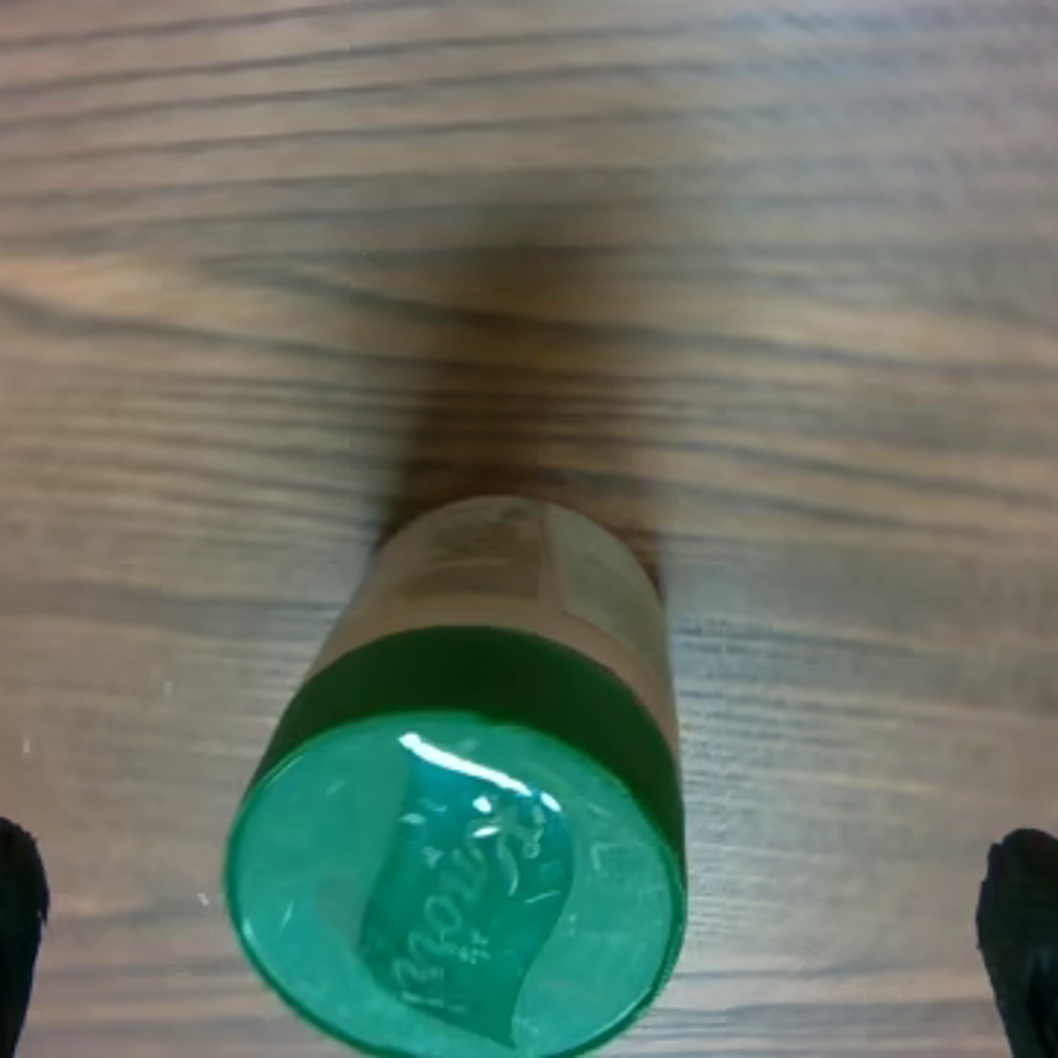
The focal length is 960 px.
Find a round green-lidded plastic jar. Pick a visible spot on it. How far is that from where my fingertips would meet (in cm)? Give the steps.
Where the fingertips would meet: at (527, 875), depth ≈ 9.5 cm
Round green-lidded plastic jar: at (456, 856), depth ≈ 12.3 cm
Ahead = object depth - fingertip depth = 12.3 - 9.5 = 2.8 cm
Right of the fingertips ≈ -0.9 cm
Down from the fingertips ≈ 0.8 cm
Total distance = √(ahead² + right² + down²) = √(2.8² + (-0.9)² + 0.8²) = 3.0 cm
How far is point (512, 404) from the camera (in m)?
0.191
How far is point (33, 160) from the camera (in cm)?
18.2
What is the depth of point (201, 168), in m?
0.180
